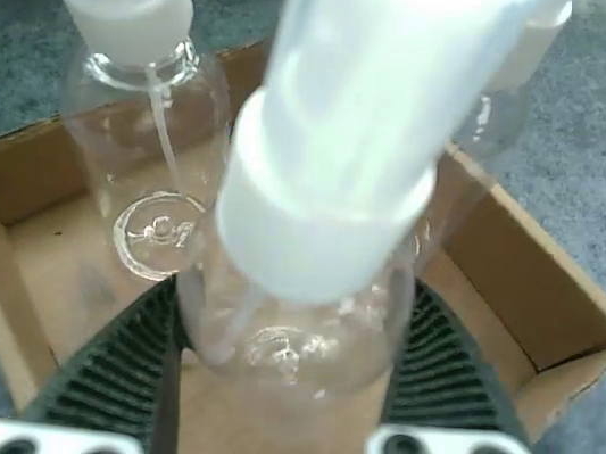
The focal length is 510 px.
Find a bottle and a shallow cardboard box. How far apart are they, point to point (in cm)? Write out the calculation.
Bottle: at (144, 100), depth ≈ 11.1 cm
Shallow cardboard box: at (43, 280), depth ≈ 18.1 cm
Gap across the image ≈ 7.5 cm
Depth gap = 18.1 − 11.1 = 7.0 cm
Straight-line distance = √(gap across the image² + depth gap²) = √(7.5² + 7.0²) = 10.3 cm
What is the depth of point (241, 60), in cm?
19.9
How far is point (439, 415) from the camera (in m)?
0.083
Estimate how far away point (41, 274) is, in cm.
18.2
